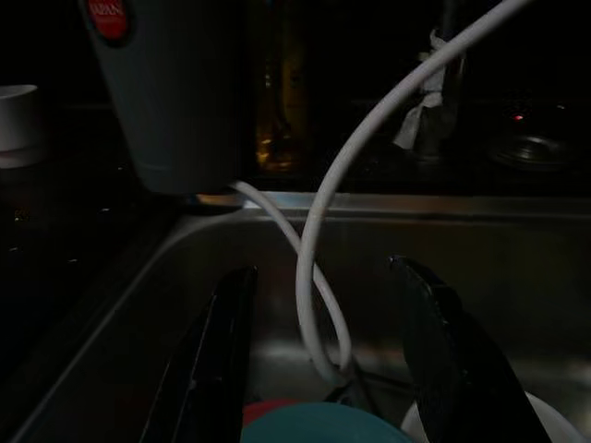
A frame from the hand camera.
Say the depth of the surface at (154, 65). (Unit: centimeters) Looks like 29.0 cm.
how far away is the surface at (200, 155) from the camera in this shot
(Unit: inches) Somewhere near 13.4 in.
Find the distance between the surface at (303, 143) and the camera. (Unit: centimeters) Roughly 39.0 cm.
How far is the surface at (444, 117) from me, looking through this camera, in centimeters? 32.5 cm from the camera.
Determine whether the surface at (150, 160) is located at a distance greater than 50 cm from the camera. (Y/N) N.
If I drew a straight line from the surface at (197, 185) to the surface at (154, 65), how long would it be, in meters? My estimate is 0.110 m.
